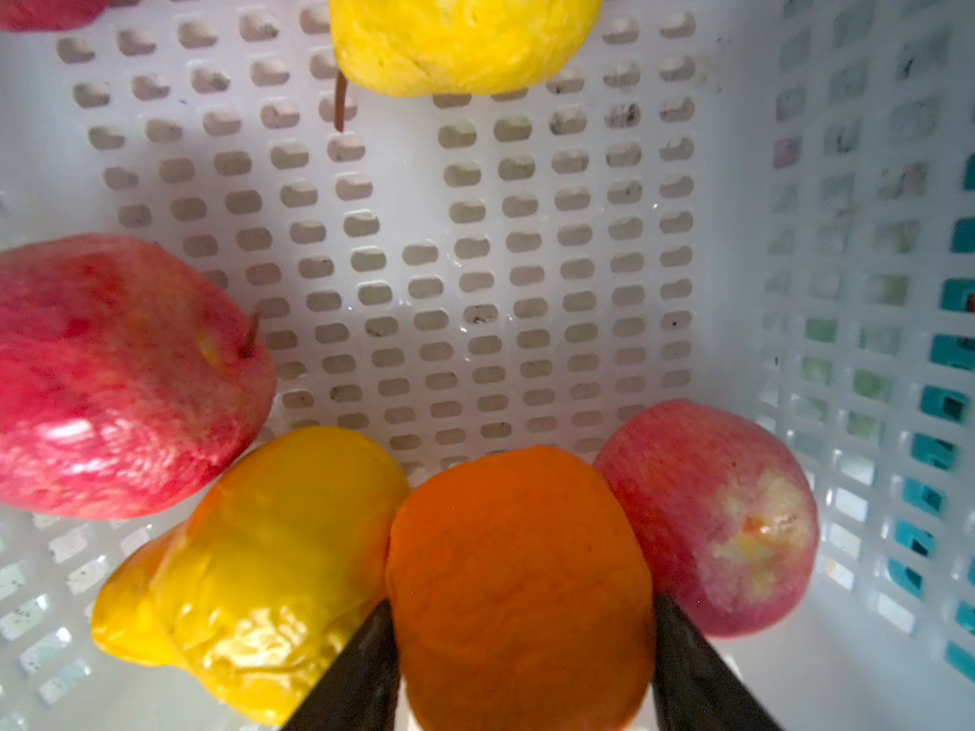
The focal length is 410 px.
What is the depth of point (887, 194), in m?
0.089
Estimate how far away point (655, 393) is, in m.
0.143
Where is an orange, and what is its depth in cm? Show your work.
Position in the image: (519, 577)
Edges: (387, 589), (651, 589)
Apparent span = 651 − 387 = 264 px
Real span ≈ 5.3 cm
Distance = focal length × real span ÷ apparent span = 410 × 5.3 ÷ 264 = 8.2 cm
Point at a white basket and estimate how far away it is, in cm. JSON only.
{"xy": [698, 222], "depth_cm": 12.8}
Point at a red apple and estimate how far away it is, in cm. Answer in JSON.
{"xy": [101, 382], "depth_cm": 7.8}
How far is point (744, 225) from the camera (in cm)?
12.3
